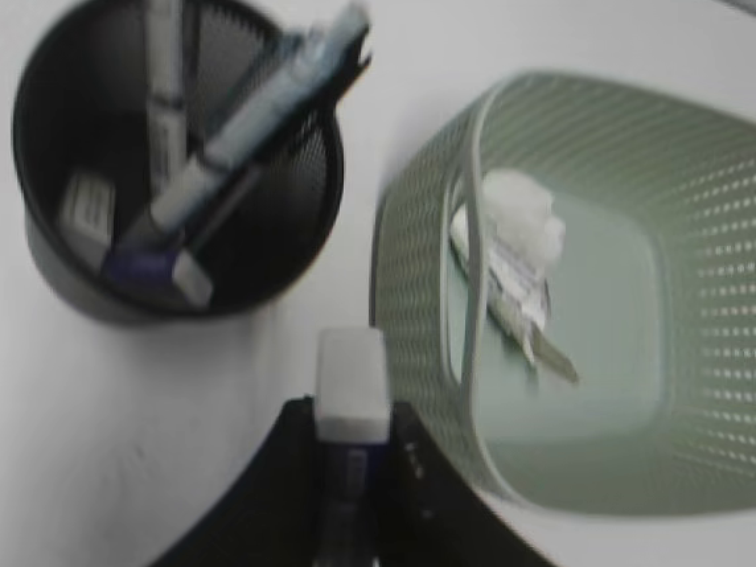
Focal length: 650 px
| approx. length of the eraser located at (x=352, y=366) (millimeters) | 20 |
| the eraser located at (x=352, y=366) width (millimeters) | 12 |
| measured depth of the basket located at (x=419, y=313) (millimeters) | 226 |
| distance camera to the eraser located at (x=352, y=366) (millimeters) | 106 |
